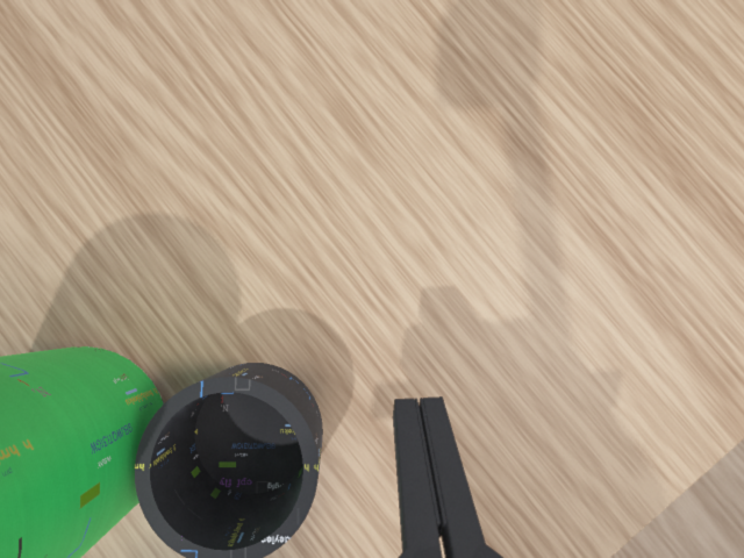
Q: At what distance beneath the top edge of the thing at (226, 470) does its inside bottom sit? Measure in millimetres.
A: 42
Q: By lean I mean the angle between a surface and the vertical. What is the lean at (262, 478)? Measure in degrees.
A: 90
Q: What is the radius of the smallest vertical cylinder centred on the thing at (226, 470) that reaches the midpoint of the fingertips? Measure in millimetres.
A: 63
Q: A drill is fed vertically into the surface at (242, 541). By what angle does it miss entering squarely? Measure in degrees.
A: 89
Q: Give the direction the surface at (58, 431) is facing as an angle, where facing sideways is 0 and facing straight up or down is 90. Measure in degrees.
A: 0
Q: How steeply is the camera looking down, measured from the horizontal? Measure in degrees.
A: 84
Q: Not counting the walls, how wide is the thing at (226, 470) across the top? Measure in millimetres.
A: 50
